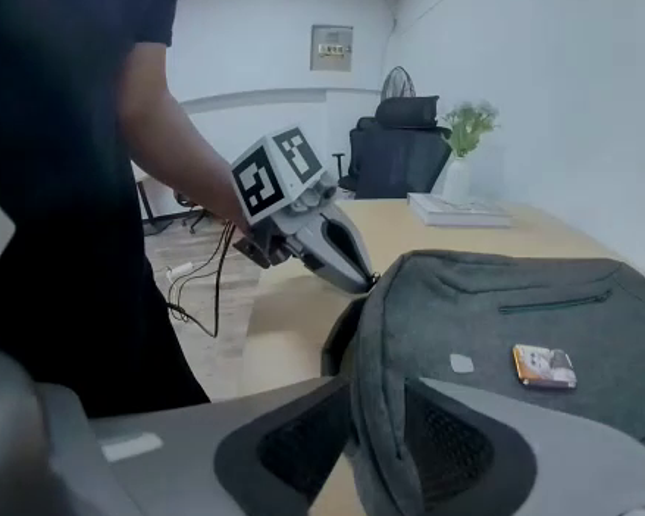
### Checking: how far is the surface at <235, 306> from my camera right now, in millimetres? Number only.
1468

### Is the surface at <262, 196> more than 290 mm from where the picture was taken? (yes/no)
no

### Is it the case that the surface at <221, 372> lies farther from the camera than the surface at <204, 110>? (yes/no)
no

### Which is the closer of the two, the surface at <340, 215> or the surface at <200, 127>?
surface at <340, 215>

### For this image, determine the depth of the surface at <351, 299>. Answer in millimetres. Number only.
290

